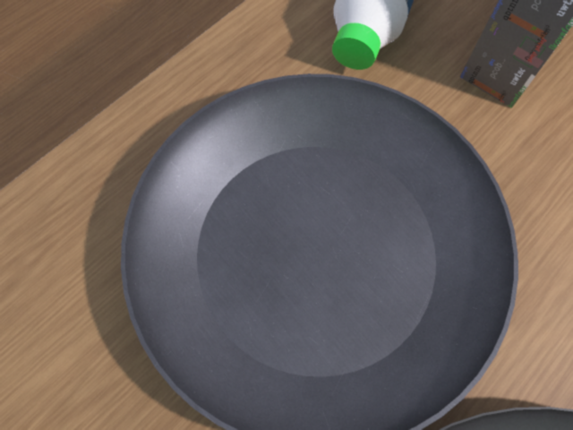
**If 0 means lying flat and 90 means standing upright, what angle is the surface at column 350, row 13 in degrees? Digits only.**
45

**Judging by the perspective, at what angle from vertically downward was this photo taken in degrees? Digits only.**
21

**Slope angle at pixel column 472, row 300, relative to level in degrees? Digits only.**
36

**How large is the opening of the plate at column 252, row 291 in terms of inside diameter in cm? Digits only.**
21.8

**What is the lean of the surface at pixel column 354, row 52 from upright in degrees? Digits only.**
0

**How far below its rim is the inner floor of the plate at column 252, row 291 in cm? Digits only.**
2.9

